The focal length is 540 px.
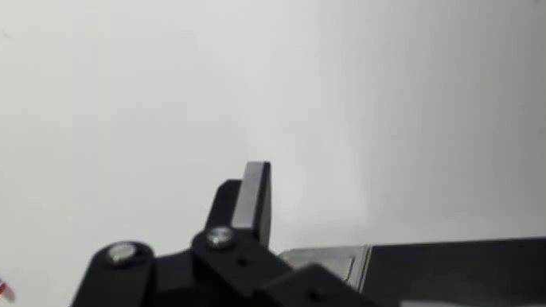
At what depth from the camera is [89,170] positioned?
499mm

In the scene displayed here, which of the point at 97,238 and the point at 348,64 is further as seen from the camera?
the point at 97,238

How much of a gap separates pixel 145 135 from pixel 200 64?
0.300 ft

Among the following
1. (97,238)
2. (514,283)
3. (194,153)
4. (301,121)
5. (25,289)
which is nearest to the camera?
(514,283)

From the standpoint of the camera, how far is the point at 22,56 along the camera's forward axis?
451 mm

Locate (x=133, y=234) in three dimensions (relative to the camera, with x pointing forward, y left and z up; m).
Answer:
(0.526, 0.132, -0.076)

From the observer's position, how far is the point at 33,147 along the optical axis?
506mm

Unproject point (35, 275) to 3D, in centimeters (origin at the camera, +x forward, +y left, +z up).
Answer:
(61.7, 26.1, -13.4)

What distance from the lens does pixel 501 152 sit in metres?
0.36

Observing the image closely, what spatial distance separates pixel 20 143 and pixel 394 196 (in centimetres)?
34.1

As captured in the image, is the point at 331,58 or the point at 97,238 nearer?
the point at 331,58

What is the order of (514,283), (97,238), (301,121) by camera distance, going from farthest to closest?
(97,238), (301,121), (514,283)

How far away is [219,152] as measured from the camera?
43.9 cm

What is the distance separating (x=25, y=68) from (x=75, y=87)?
1.83 inches

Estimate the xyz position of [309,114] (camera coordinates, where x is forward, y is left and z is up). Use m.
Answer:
(0.393, -0.026, 0.029)

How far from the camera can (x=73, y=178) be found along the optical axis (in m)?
0.51

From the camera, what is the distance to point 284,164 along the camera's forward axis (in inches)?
16.74

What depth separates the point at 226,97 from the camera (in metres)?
0.41

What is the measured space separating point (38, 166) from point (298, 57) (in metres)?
0.29

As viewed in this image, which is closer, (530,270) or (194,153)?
(530,270)

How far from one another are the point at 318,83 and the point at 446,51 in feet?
0.29

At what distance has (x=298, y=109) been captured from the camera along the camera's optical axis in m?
0.39

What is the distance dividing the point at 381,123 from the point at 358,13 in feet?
0.27
